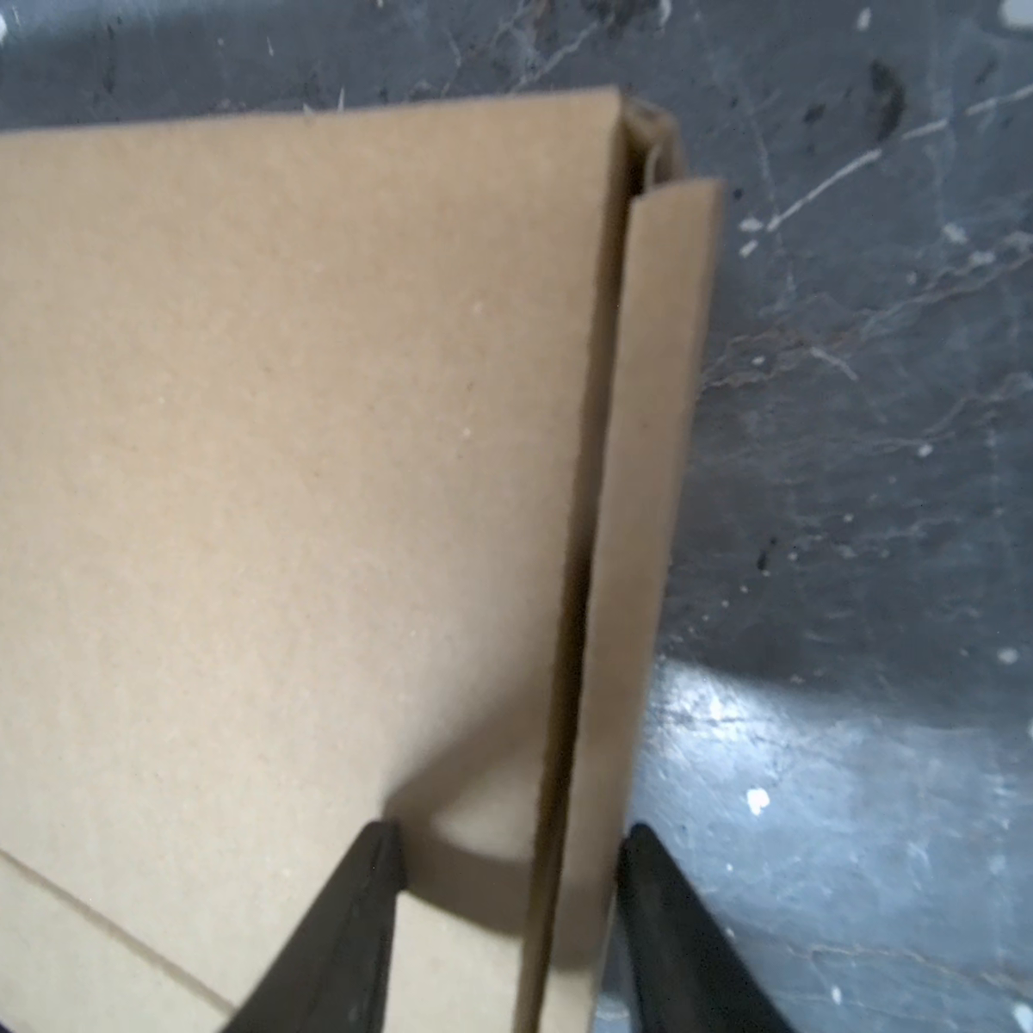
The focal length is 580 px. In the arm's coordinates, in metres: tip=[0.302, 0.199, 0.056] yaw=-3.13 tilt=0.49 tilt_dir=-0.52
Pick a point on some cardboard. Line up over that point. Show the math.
Cardboard: at (194, 421)
Going straight down, the gripper lands at: (499, 848)
Offset right in the image ≈ -0.049 m
Offset up in the image ≈ 0.064 m
Image right, in the arm's axes = (cos(yaw), sin(yaw)) = (cos(-3.13), sin(-3.13)) = (-1.000, -0.012)
Image up, in the arm's axes = (-sin(yaw), cos(yaw)) = (0.012, -1.000)
Move = offset right * image right + offset up * image up = -0.049 * (-1.000, -0.012) + 0.064 * (0.012, -1.000) = (0.050, -0.063) m
New position = tip + move = (0.302, 0.199) + (0.050, -0.063) = (0.352, 0.136) m
Length of the move = sqrt(0.050^2 + (-0.063)^2) = 0.080 m
Lined up before the move (within 0.02 m)? 0.080 >= 0.02, so no
